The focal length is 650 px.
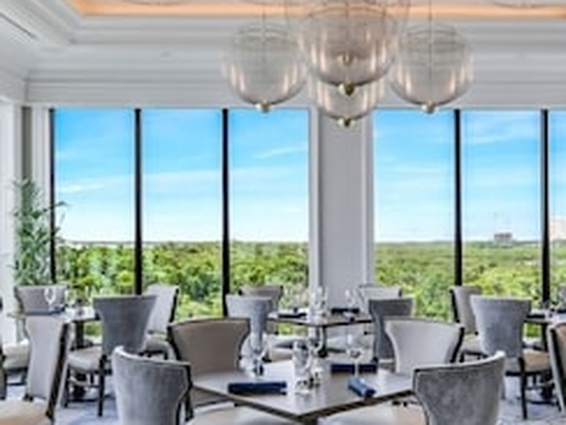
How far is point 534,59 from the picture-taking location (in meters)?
7.22

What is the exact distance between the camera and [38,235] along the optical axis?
7.84 metres

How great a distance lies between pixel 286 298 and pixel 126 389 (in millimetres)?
3883

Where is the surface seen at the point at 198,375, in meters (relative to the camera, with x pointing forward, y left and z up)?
(3.62, 0.46, -0.92)

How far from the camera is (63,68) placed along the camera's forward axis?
8049mm

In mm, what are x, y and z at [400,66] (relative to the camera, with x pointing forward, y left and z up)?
(4959, -906, 1090)

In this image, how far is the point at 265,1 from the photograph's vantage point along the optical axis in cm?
651

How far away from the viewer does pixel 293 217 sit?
26.5 ft

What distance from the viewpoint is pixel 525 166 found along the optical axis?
26.2 feet

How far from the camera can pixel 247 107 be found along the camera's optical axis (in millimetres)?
8145

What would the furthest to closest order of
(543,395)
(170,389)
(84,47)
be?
(84,47), (543,395), (170,389)

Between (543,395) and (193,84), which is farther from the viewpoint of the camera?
(193,84)

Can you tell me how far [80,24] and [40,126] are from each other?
6.22 feet

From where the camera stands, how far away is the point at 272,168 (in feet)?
26.8

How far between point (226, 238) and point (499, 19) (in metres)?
4.01

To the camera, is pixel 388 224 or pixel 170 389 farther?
pixel 388 224

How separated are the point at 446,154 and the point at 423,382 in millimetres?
6035

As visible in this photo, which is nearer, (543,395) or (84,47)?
(543,395)

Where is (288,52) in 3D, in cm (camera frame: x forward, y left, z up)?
(477, -6, 113)

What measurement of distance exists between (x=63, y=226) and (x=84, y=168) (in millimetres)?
768

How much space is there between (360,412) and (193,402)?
1561 mm

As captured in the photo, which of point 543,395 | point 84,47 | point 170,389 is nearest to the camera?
point 170,389

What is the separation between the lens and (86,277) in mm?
8310
